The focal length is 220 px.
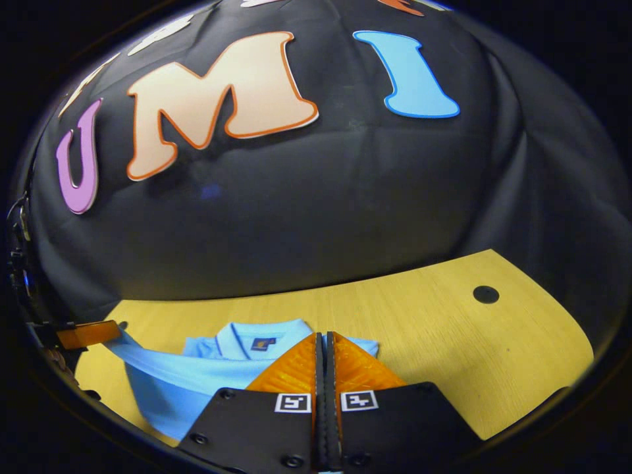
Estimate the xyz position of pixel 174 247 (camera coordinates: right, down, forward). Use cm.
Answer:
(-28.3, 2.3, 35.4)

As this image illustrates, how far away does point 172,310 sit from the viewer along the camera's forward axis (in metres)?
0.381

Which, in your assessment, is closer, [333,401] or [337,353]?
[333,401]

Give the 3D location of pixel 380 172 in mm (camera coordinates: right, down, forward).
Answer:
(108, -126, 331)

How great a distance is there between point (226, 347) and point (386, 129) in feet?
1.598

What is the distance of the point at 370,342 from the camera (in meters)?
0.248

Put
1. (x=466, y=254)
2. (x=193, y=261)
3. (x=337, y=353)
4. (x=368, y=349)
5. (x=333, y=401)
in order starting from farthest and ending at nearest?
1. (x=466, y=254)
2. (x=193, y=261)
3. (x=368, y=349)
4. (x=337, y=353)
5. (x=333, y=401)

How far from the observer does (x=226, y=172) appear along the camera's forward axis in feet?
1.003

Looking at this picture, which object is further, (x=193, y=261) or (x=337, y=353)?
(x=193, y=261)

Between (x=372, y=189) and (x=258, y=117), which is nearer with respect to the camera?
(x=258, y=117)

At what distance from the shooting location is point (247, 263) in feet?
1.242

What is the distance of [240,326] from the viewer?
0.330 m

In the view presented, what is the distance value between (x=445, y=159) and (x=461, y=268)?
0.252m

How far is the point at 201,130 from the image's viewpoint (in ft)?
0.868

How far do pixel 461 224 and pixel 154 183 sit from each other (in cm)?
64.2

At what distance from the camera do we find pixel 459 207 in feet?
1.231

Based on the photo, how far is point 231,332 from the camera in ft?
1.007

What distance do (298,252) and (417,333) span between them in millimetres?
253

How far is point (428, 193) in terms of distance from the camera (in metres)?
0.354

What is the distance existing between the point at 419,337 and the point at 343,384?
0.229 metres

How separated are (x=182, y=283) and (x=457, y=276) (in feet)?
1.897

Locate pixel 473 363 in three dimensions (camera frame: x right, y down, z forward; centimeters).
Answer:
(20.1, 18.4, 16.4)

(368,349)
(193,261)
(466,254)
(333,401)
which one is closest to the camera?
(333,401)
